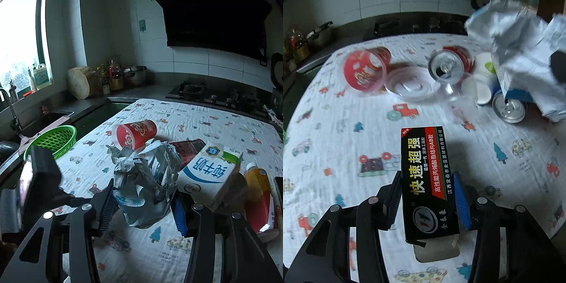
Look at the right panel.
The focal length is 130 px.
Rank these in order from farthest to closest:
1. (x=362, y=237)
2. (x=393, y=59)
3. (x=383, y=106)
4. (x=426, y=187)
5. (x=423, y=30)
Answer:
(x=423, y=30) > (x=393, y=59) > (x=383, y=106) > (x=426, y=187) > (x=362, y=237)

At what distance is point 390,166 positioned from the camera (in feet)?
0.494

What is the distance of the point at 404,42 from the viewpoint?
392 millimetres

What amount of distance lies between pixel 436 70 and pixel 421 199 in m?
0.173

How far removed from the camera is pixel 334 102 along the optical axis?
21.2cm

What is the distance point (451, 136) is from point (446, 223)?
112 mm

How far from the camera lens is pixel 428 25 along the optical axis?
61.4 centimetres

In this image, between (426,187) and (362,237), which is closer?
(362,237)

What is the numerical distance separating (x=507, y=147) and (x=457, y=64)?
0.138m

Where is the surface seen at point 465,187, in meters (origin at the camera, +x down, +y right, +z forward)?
(0.034, 0.030, 0.092)

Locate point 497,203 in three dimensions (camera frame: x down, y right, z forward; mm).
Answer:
(72, 84, 127)

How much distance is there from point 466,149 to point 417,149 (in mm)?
71

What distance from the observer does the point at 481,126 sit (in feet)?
0.608

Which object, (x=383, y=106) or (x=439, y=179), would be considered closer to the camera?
(x=439, y=179)

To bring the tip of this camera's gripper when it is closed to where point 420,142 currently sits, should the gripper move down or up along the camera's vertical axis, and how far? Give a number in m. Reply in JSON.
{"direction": "up", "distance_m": 0.033}

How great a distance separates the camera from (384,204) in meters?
0.075

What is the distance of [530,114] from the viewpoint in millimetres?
208

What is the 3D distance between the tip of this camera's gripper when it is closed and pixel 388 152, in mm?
59

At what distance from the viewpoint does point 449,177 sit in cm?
11.1

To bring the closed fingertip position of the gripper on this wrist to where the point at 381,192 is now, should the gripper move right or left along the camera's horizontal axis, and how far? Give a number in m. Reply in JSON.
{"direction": "left", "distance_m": 0.035}

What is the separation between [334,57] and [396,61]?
1.053 feet

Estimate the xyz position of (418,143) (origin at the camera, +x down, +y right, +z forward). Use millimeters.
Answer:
(2, -6, 128)

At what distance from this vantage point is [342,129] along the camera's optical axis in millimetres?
177

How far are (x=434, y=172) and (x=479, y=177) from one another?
0.216ft

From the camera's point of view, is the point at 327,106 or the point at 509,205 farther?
the point at 327,106

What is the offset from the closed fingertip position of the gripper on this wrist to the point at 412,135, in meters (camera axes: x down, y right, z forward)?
(-0.040, -0.015, 0.002)

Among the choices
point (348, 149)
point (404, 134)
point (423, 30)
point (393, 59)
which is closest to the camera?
point (404, 134)
